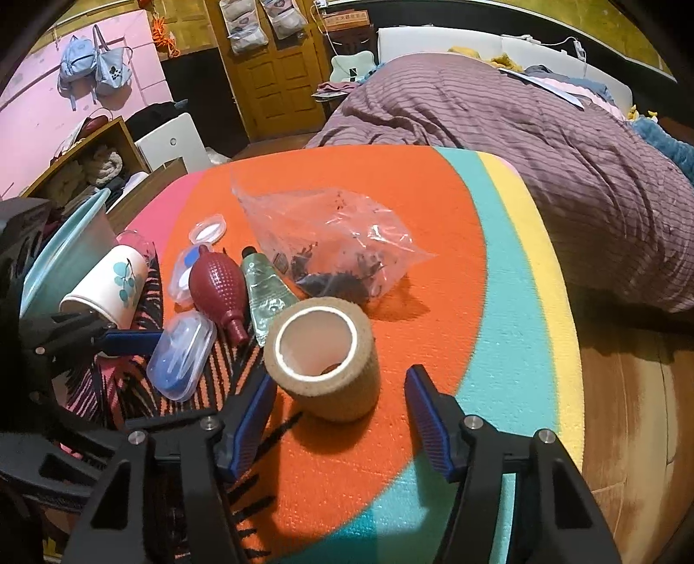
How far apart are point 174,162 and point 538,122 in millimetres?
1337

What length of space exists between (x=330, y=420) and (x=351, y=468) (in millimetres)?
26

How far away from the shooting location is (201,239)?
22.9 cm

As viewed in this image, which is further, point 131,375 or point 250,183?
point 250,183

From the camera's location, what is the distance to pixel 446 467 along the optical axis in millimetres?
64

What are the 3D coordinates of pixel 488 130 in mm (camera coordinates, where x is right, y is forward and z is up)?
(275, 369, 318)

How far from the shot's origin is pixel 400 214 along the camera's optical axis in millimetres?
209

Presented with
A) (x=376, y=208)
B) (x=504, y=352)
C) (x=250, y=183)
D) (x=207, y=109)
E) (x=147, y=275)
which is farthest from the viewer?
(x=207, y=109)

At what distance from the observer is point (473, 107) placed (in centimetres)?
37.6

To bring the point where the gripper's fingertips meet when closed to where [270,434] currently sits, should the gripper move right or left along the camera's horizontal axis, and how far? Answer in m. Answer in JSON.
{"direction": "left", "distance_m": 0.038}

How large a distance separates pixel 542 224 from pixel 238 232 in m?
0.281

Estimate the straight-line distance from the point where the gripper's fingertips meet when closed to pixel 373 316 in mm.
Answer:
40

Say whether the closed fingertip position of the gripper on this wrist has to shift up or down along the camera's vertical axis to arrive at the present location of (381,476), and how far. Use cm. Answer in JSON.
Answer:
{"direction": "down", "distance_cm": 4.4}

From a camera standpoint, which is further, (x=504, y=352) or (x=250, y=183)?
(x=250, y=183)

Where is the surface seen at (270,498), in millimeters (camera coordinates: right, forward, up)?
(-35, 100, -97)

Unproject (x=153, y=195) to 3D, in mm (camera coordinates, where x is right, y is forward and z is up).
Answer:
(-814, 875, 453)

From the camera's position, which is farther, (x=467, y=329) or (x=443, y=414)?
(x=467, y=329)

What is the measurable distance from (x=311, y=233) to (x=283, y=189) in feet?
0.504

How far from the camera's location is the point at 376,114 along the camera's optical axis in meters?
0.476

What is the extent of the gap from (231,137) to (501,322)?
9.210 feet

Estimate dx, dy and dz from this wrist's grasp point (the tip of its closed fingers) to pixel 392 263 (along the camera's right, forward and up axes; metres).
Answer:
(0.026, 0.009, 0.056)

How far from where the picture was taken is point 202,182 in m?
0.360

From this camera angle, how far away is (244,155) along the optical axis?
83.80 inches

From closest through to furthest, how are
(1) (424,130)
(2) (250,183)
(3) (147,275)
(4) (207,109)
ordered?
(3) (147,275) → (2) (250,183) → (1) (424,130) → (4) (207,109)

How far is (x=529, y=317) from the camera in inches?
5.22

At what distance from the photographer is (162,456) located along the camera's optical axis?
58mm

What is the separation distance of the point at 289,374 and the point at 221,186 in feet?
1.105
